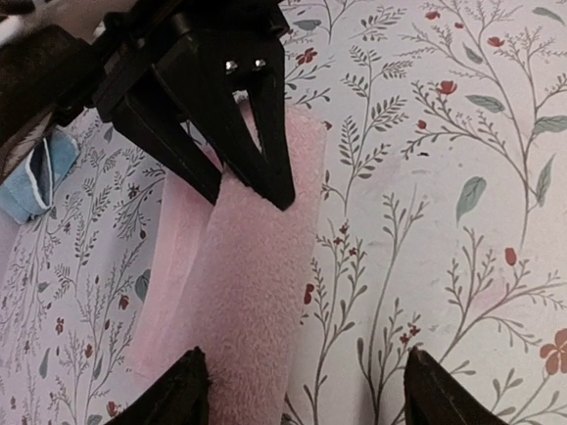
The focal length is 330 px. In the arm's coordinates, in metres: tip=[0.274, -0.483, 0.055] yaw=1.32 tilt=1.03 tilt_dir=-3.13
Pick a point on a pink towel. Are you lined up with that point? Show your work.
Pink towel: at (230, 274)
Spot straight below the gripper: (349, 369)
Error right in the picture ≈ -0.026 m
Error up in the picture ≈ 0.032 m
Picture right, in the arm's axes = (cos(yaw), sin(yaw)) = (cos(1.32), sin(1.32)) = (0.248, 0.969)
Picture up, in the arm's axes = (-sin(yaw), cos(yaw)) = (-0.969, 0.248)
Move = error right × picture right + error up × picture up = -0.026 × (0.248, 0.969) + 0.032 × (-0.969, 0.248) = (-0.037, -0.017) m
Goal = tip + move = (0.274, -0.483) + (-0.037, -0.017) = (0.237, -0.500) m
Length of the move = √((-0.037)² + (-0.017)²) = 0.041 m
Lined up (within 0.02 m)? 0.041 ≥ 0.02, so no
